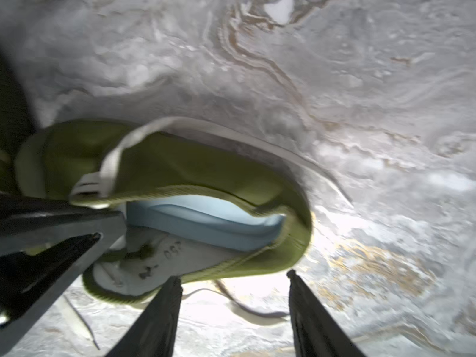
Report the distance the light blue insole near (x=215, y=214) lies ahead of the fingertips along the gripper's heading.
Approx. 9.0 cm

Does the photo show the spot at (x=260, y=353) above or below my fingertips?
Below

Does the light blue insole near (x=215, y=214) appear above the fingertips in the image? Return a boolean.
True

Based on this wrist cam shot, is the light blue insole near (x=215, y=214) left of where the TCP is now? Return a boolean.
True

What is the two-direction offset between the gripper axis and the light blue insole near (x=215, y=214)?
Left by 2.0 cm; down by 2.7 cm

